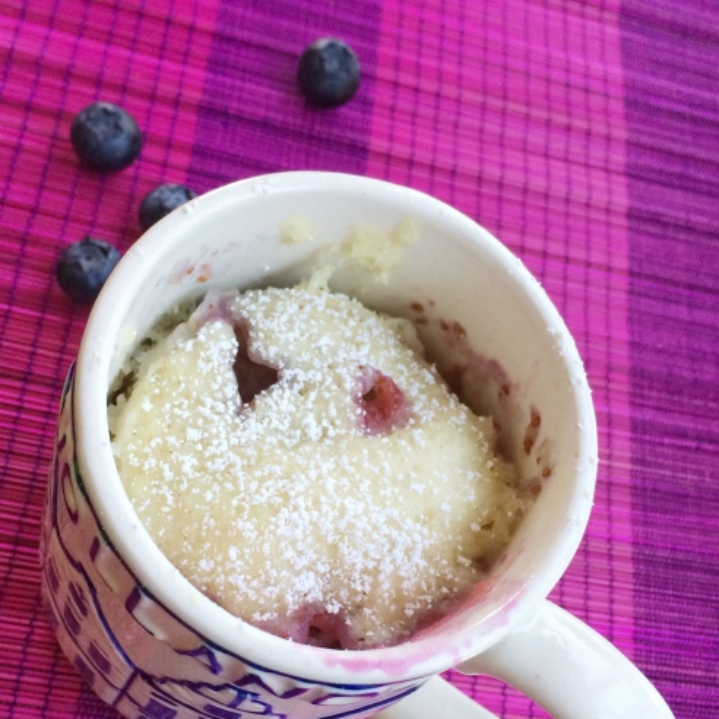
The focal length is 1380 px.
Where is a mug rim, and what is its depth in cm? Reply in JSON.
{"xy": [192, 596], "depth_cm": 19.3}
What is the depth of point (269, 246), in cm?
23.0
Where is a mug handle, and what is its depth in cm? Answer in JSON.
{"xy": [579, 709], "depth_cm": 21.6}
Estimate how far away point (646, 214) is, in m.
0.362
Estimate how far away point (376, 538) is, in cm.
21.8
